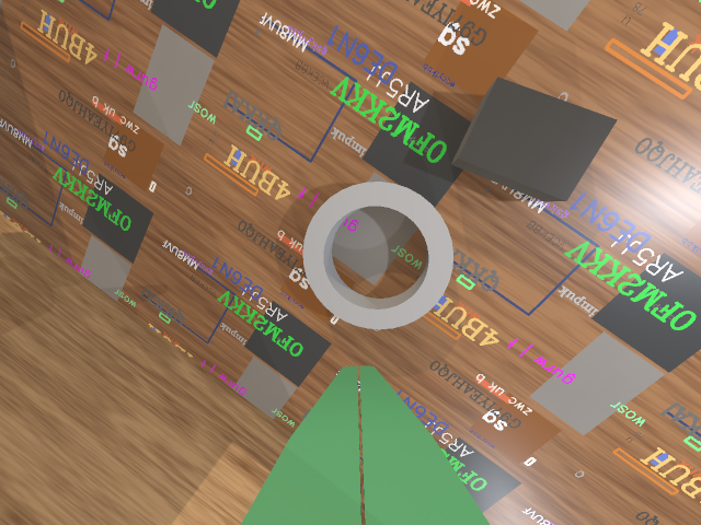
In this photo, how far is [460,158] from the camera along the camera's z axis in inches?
6.58

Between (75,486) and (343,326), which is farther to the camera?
(75,486)

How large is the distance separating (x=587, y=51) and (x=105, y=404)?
739 mm

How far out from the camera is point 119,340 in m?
0.57

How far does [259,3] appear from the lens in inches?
7.77

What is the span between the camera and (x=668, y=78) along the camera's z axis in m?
0.16

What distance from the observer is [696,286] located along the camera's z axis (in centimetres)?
18.1

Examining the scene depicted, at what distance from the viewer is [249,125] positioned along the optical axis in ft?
0.71

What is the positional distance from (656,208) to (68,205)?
0.49 meters

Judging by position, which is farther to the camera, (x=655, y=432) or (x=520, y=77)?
(x=655, y=432)

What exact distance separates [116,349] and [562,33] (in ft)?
2.56

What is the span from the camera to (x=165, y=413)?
50.7 centimetres

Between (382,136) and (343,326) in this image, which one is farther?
(343,326)

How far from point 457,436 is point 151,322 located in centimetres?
31.6

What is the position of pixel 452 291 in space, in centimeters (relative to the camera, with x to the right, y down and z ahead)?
(8.0, 2.3, 21.3)

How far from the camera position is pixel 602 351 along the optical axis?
0.20m

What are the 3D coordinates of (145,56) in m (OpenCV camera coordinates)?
(-0.168, -0.169, 0.223)
